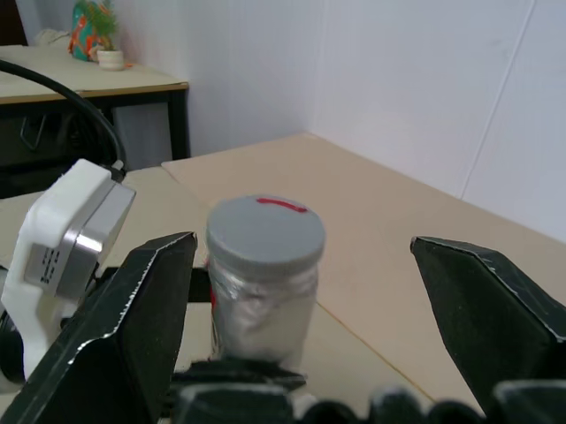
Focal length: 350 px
[INFO] front-most of point (490, 76), point (435, 182): Point (490, 76)
[INFO] point (544, 55) minus point (507, 283) depth: 16.9 inches
[INFO] point (27, 254) depth (from camera): 4.6 inches
[INFO] d(point (435, 182), point (490, 76)): 7.9 inches
[INFO] point (489, 379) distance to camera: 2.8 inches
